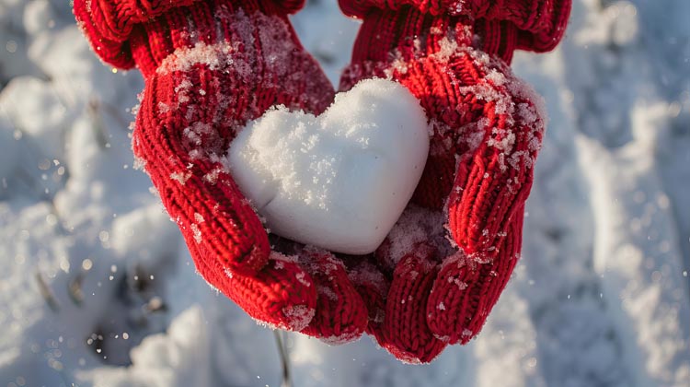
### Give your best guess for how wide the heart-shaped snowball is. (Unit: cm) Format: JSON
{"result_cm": 9.8}

